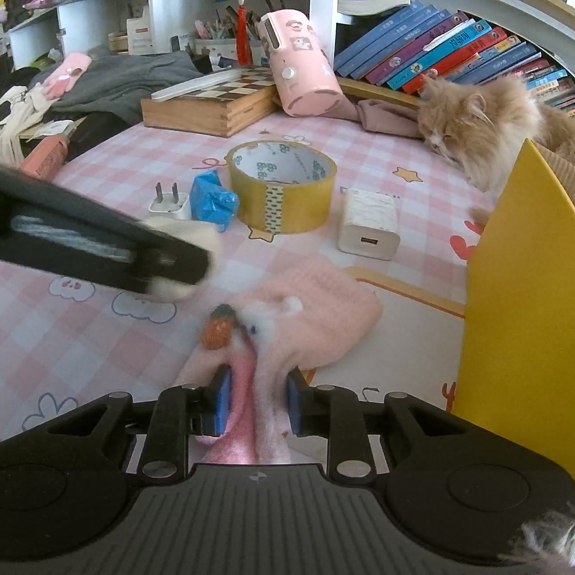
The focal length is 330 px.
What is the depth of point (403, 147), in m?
0.374
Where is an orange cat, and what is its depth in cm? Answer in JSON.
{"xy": [479, 128], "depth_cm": 29.1}
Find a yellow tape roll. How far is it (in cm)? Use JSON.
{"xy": [272, 186], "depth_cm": 21.5}
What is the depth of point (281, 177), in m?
0.292
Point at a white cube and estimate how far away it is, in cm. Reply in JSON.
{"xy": [368, 224], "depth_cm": 21.4}
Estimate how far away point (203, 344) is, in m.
0.157
